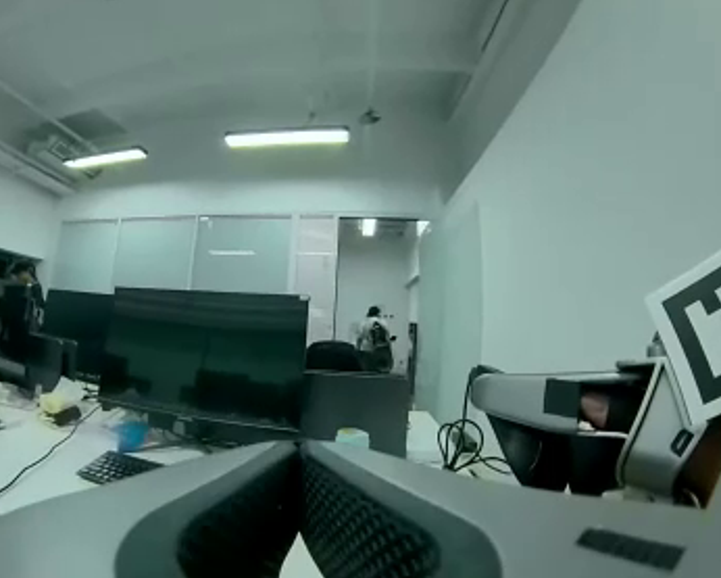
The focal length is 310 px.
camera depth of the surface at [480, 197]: 2.85 m
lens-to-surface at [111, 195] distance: 3.84 m
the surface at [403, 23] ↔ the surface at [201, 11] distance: 1.97 m
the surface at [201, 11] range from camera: 2.16 m
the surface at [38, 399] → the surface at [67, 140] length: 4.43 m
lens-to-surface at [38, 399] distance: 0.87 m
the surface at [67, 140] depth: 3.07 m
